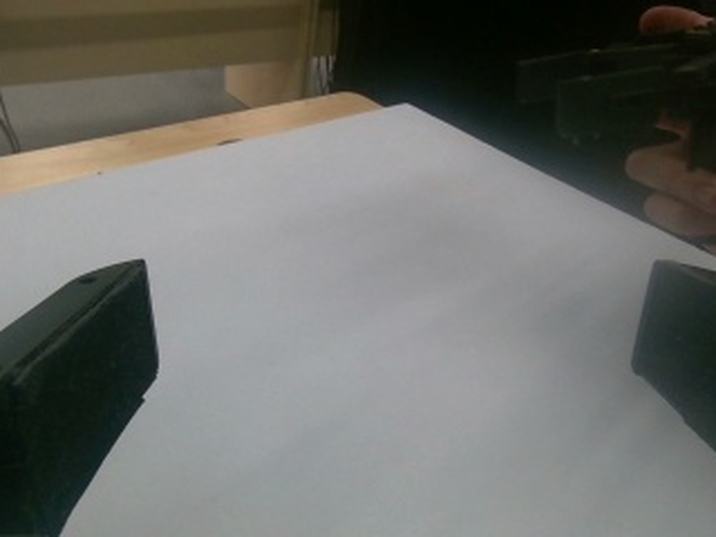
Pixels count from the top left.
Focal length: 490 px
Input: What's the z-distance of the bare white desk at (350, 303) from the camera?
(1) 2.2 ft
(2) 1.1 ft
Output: (2) 1.1 ft
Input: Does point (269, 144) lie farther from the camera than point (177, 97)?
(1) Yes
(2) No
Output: (2) No
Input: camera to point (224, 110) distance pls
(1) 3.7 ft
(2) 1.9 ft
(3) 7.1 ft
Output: (3) 7.1 ft
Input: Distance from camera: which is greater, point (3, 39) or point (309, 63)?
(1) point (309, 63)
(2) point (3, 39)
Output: (1) point (309, 63)
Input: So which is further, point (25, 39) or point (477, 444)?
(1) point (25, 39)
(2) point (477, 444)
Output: (1) point (25, 39)
